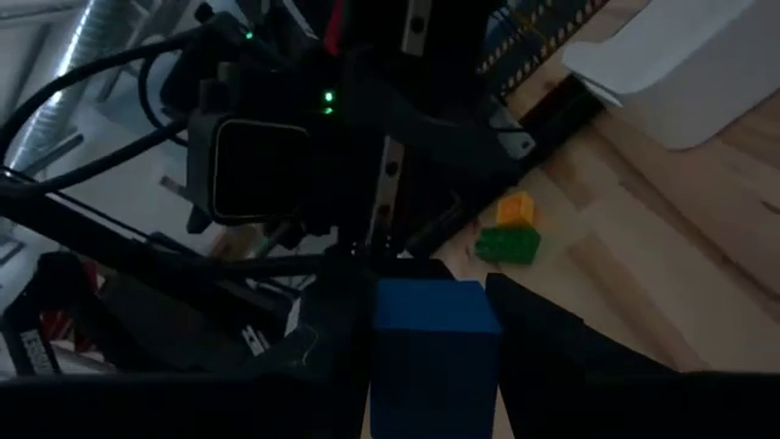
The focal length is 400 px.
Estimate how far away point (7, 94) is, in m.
3.624
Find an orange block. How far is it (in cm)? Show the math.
Pixel: (516, 205)
Edges: (497, 209), (533, 209)
Size in the image = 533 - 497 = 36 px
Actual size ~ 3.6 cm
Distance from the camera = focal length * actual size / size in the image = 400 * 3.6 / 36 = 40.0 cm
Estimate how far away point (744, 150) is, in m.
0.286
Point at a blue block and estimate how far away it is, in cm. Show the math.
Pixel: (434, 373)
Edges: (375, 357), (498, 363)
Size in the image = sqrt((498 - 375)**2 + (363 - 357)**2) = 123 px
Actual size ~ 2.7 cm
Distance from the camera = focal length * actual size / size in the image = 400 * 2.7 / 123 = 8.8 cm
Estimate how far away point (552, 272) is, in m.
0.355
